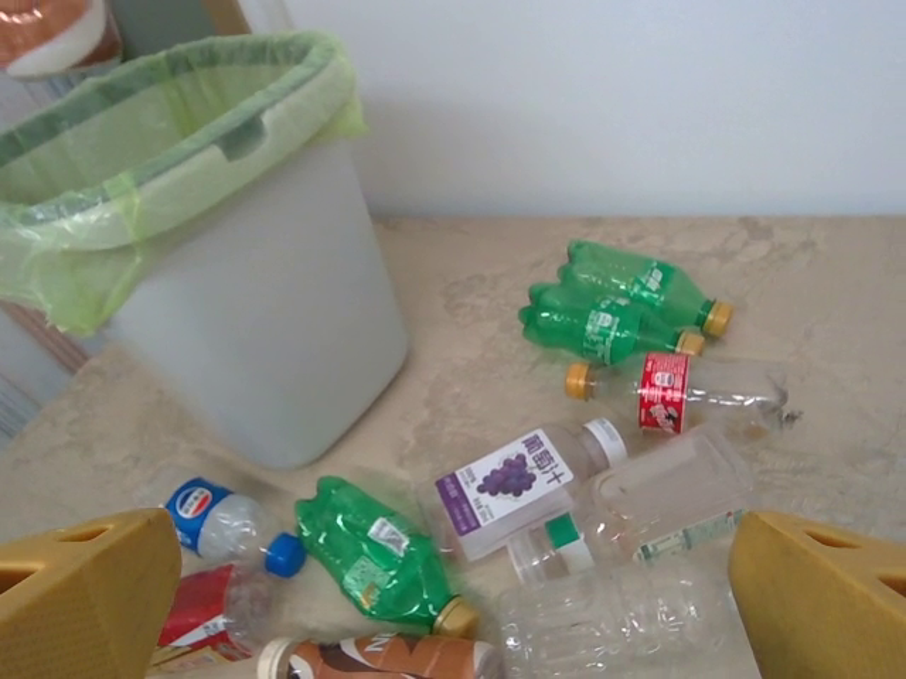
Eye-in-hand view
### Is the white cap at <602, 427> within the 0.6 metres mark from the gripper's fingertips when measured in a straight line?
yes

### For the green bottle at <382, 562>, the stationary target, which direction must the white cap at <602, 427> be moved horizontally in the image?
left

### Should the gripper be moved down or up in the picture so that it moves away from the green bottle at <382, 562>?
up

